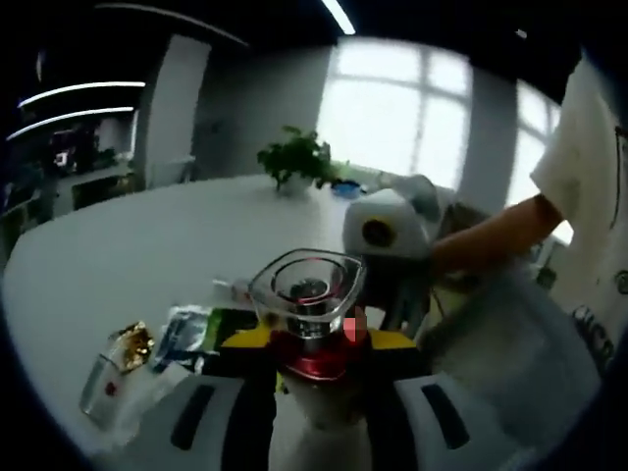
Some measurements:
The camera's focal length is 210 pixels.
**what depth is point <278, 99> at
Measure in cm. No need to be exact.**
It's 236 centimetres away.

**Guess how far the potted plant at <292, 162> is from the lens. Measure in cm. No need to be exact.**
About 90 centimetres.

**Depth estimate for the white bench at <147, 255>, please. Measure in cm. No need to be exact.**
Somewhere near 33 centimetres.

**Give me the depth of point <154, 238>. Measure in cm. No need to be exact.**
Point <154, 238> sits about 39 centimetres away.

**whether point <159, 245> is farther from the viewer than point <450, 119>
True or false?**
false

**depth of point <189, 186>
Measure in cm. No need to be exact.**
Depth: 95 centimetres.

**Looking at this photo, what's the depth of point <316, 107> in cm? No need to be exact.**
225 centimetres or so.

